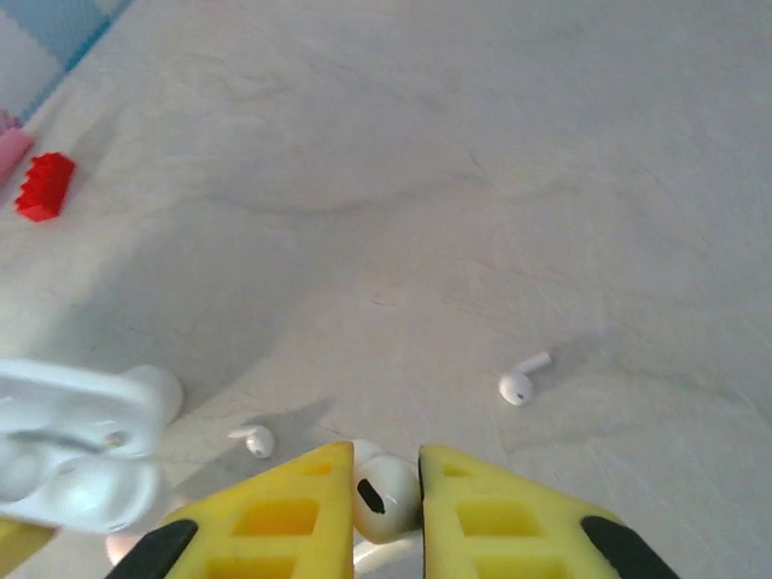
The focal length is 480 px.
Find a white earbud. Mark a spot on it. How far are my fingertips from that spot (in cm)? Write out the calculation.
Where the fingertips would meet: pixel (387, 469), depth ≈ 9.3 cm
White earbud: pixel (389, 493), depth ≈ 8.0 cm
Forward = object depth - fingertip depth = 8.0 - 9.3 = -1.3 cm
Right of the fingertips ≈ 0.0 cm
Down from the fingertips ≈ -0.1 cm
Total distance = √(forward² + right² + down²) = √((-1.3)² + 0.0² + (-0.1)²) = 1.3 cm
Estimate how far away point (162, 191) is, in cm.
40.7
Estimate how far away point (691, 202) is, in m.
0.257
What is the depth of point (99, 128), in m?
0.480
